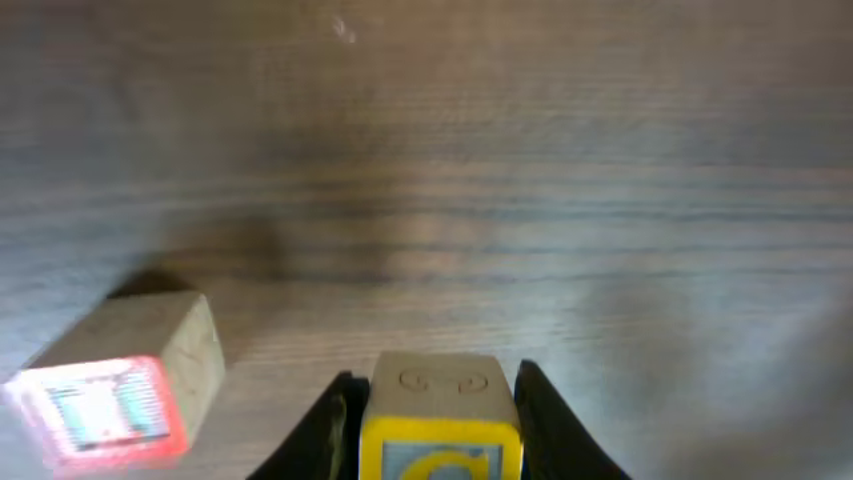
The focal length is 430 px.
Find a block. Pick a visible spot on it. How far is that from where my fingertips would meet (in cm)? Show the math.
Where the fingertips would meet: pixel (422, 394), depth ≈ 9.5 cm
Block: pixel (440, 424), depth ≈ 7.7 cm
Forward = object depth - fingertip depth = 7.7 - 9.5 = -1.8 cm
Right of the fingertips ≈ 0.3 cm
Down from the fingertips ≈ -0.1 cm
Total distance = √(forward² + right² + down²) = √((-1.8)² + 0.3² + (-0.1)²) = 1.8 cm
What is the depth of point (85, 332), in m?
0.107
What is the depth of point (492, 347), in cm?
14.3
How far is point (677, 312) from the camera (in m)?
0.147
